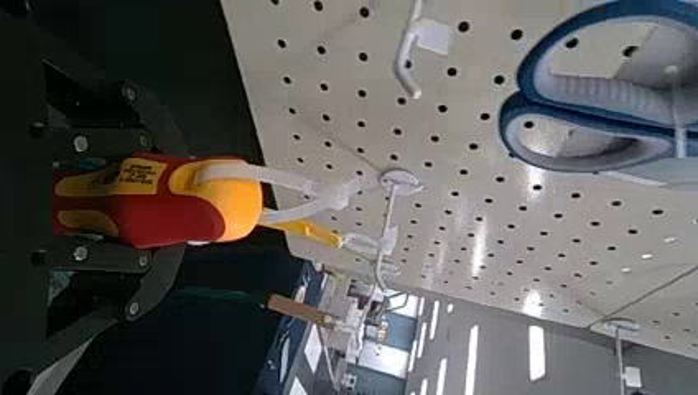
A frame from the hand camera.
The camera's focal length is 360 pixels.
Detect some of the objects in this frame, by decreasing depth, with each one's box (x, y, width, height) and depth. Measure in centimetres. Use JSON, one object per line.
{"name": "white metal pegboard hook", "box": [604, 318, 36, 77], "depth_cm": 40.9}
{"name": "white pegboard", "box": [222, 0, 476, 326], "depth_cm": 33.3}
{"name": "white metal pegboard hook", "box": [374, 170, 49, 121], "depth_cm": 31.5}
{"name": "white metal pegboard hook", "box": [393, 0, 58, 99], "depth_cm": 14.1}
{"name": "blue and gray scissors", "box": [499, 0, 199, 173], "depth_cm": 12.1}
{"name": "white metal pegboard hook", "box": [665, 64, 21, 94], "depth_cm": 11.7}

